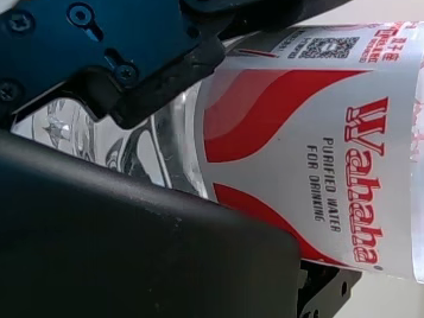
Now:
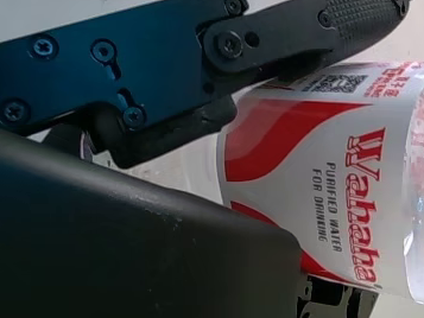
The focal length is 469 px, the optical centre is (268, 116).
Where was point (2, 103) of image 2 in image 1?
on the gripper
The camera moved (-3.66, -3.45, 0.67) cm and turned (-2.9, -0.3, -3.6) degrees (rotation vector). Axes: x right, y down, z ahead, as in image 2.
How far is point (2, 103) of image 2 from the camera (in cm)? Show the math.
Same point in image 1: it moves with the camera, so can't triangulate
Estimated depth ≈ 7.1 cm
